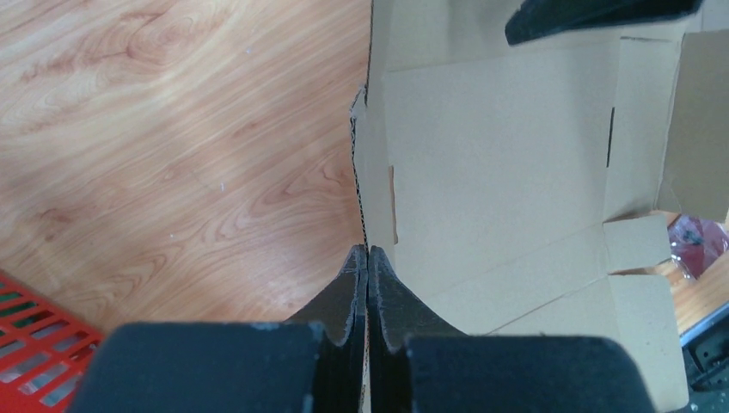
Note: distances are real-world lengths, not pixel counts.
Q1. Distance of the spot at pixel (588, 38) relative to the spot at pixel (304, 140)?
A1. 10.7 inches

Q2. What's the distance to the spot at pixel (345, 58) from the camera position?
A2. 13.7 inches

Q3. What's the distance from my viewpoint to the spot at pixel (588, 38)?
A3. 12.9 inches

Q4. Based on this photo, what's the distance between the spot at pixel (81, 247) and the spot at pixel (586, 207)?
A4. 19.1 inches

